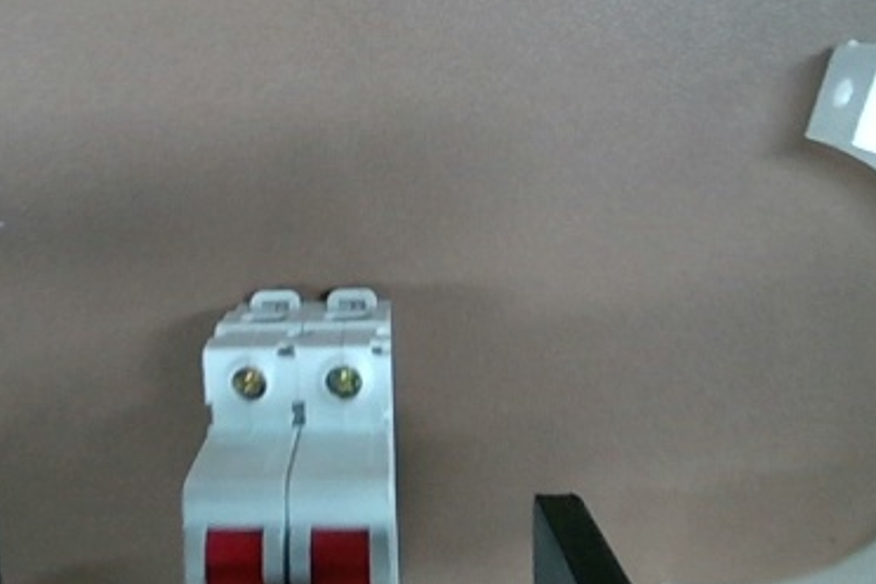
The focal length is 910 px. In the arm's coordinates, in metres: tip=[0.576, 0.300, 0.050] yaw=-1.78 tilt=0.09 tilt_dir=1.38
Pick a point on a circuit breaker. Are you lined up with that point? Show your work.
Circuit breaker: pixel (295, 512)
Where the gripper would land: (265, 514)
Gap right in the image ≈ 0.007 m
Gap up in the image ≈ 0.007 m
Image right, in the arm's axes = (cos(yaw), sin(yaw)) = (cos(-1.78), sin(-1.78)) = (-0.208, -0.978)
Image up, in the arm's axes = (-sin(yaw), cos(yaw)) = (0.978, -0.208)
Move = gap right * image right + gap up * image up = 0.007 * (-0.208, -0.978) + 0.007 * (0.978, -0.208) = (0.005, -0.008) m
Goal = tip + move = (0.576, 0.300) + (0.005, -0.008) = (0.581, 0.292) m
Distance to move = sqrt(0.005^2 + (-0.008)^2) = 0.009 m
Lined up (within 0.02 m)? 0.009 < 0.02, so yes
